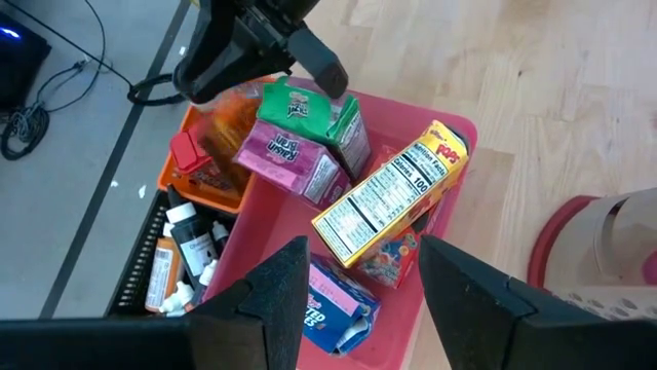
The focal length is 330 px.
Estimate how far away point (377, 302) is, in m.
0.28
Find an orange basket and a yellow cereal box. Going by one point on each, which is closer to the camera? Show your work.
Orange basket: pixel (200, 195), depth ~ 36.5 cm
Yellow cereal box: pixel (395, 200), depth ~ 23.4 cm
Depths: 23.4 < 36.5
Closer to the camera: yellow cereal box
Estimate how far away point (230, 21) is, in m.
0.26
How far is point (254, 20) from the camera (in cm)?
23.2
